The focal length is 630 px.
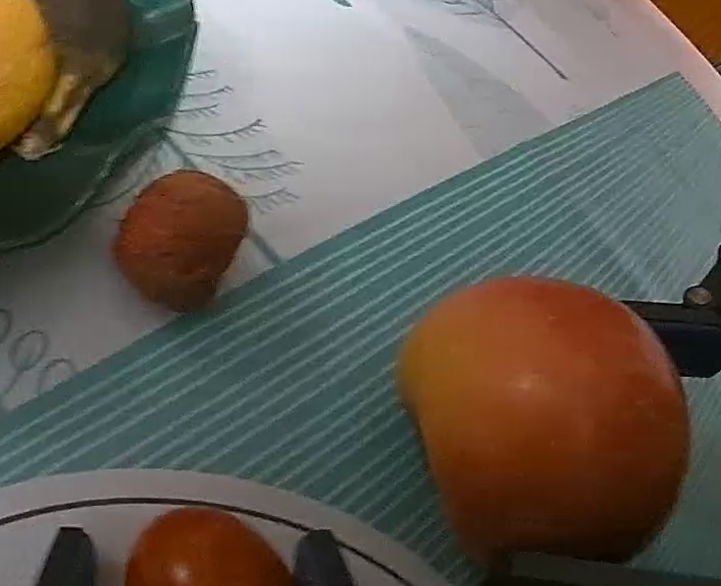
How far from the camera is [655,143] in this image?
30.4 cm

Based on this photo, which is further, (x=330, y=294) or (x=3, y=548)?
(x=330, y=294)

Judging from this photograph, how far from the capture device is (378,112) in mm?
214

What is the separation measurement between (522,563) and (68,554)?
82mm

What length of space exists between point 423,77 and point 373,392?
138 millimetres

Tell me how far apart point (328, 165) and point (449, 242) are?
0.044 metres

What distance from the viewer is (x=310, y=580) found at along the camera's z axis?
10.0 centimetres

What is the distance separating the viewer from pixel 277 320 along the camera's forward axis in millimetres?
156

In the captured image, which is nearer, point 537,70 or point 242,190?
point 242,190

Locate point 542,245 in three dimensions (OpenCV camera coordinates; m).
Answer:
(0.065, -0.018, 0.215)

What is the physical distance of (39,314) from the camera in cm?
13.1

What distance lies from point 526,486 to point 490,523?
0.036 feet

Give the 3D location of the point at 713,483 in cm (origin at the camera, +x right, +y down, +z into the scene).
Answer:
(13.9, 6.2, 20.3)

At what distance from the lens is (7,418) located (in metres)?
0.116

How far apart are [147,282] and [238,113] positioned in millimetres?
81

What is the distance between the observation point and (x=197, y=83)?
18.8 centimetres

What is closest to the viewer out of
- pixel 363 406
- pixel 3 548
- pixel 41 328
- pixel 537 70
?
pixel 3 548

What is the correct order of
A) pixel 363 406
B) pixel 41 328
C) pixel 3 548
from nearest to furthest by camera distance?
1. pixel 3 548
2. pixel 41 328
3. pixel 363 406

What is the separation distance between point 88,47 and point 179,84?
0.091 feet

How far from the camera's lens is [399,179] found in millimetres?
200

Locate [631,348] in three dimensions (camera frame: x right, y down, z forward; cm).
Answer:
(5.3, 0.9, 11.3)

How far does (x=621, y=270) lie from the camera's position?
231 millimetres

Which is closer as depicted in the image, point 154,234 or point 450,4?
point 154,234
